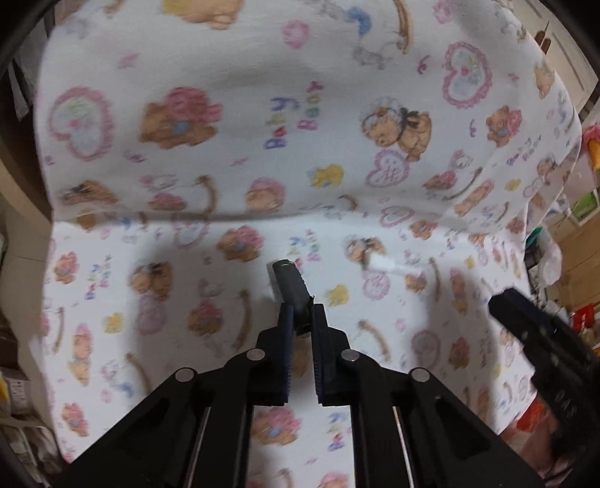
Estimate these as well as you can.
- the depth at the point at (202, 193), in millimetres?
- Estimated at 116 millimetres.
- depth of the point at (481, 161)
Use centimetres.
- Close to 10.5 centimetres.
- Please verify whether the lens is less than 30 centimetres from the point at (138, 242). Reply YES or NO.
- YES
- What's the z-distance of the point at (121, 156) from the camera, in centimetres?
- I'd estimate 7.1 centimetres.
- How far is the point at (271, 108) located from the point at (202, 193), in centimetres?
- That's roughly 6.2 centimetres.
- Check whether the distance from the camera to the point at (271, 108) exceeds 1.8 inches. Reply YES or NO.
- YES
